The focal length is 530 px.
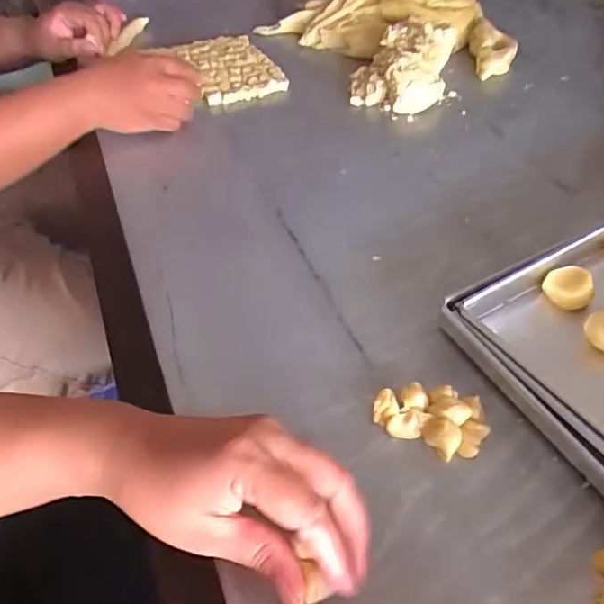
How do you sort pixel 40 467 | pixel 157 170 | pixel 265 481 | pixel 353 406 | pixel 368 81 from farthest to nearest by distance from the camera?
1. pixel 368 81
2. pixel 157 170
3. pixel 353 406
4. pixel 40 467
5. pixel 265 481

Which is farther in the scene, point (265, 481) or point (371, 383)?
point (371, 383)

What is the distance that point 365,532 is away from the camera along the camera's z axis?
11.17 inches

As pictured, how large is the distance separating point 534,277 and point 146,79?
1.541 feet

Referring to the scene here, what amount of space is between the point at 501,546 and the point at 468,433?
0.243 feet

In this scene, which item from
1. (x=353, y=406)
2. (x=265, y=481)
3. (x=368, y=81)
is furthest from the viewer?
(x=368, y=81)

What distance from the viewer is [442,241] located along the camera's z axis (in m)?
0.514

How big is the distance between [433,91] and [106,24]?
0.441m

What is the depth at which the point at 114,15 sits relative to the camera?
0.723 meters

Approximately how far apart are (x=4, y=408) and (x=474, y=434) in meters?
0.303

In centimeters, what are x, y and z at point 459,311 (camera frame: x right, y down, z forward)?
(12.6, 0.8, 41.6)

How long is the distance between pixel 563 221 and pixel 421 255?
18.0cm

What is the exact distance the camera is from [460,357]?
0.427 m

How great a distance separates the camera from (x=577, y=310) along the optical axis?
43.0 cm

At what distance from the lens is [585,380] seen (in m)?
0.406

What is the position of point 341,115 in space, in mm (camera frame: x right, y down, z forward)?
(54, -250, 706)

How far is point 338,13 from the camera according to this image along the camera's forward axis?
83.5cm

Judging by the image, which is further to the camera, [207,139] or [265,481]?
[207,139]

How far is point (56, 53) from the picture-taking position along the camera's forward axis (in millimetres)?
730

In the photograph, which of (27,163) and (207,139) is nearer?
(27,163)

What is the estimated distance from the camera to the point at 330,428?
38.8 centimetres

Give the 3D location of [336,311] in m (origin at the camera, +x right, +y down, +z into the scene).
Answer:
(0.031, 0.008, 0.468)

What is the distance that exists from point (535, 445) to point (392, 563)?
13.7 cm
